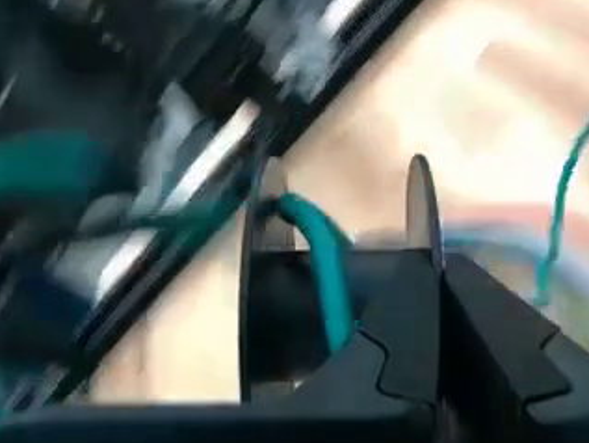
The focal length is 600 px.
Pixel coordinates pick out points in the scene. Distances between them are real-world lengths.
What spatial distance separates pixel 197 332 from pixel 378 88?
0.280 m

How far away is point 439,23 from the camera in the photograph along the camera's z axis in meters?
0.524

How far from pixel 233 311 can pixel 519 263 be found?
0.290 meters

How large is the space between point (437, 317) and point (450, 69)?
0.433 m

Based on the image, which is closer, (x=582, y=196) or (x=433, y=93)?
(x=582, y=196)

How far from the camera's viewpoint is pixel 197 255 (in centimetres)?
66.5

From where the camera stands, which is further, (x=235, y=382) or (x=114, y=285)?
(x=114, y=285)

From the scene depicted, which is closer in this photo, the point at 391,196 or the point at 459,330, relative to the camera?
the point at 459,330

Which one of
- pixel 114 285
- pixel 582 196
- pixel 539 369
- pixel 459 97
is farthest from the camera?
pixel 114 285

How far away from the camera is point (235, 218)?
642mm

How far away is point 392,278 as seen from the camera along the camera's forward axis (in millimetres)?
89

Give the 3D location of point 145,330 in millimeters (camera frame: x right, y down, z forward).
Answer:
(-152, 112, 668)

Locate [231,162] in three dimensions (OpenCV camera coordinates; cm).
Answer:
(-6.6, -6.5, 66.9)

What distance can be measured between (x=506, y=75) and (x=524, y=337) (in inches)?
15.31

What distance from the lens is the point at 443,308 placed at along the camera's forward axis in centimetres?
8.3

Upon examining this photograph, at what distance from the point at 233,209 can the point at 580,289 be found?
0.417 meters

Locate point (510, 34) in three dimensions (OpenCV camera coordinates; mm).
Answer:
(166, -144, 435)

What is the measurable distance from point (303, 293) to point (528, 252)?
24.1 centimetres

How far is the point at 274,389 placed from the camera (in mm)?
119

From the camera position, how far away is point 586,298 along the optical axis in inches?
11.23

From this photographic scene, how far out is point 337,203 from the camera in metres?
0.506

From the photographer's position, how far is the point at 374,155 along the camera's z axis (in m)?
0.498

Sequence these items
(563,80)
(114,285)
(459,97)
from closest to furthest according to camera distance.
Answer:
(563,80), (459,97), (114,285)
